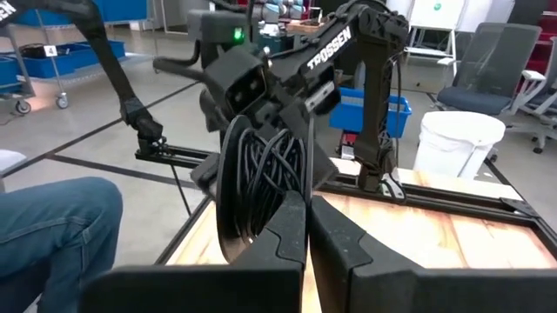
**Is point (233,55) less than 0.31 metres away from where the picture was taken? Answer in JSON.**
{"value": true}

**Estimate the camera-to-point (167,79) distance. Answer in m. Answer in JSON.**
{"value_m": 4.10}

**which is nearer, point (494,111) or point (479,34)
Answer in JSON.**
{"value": "point (494,111)"}

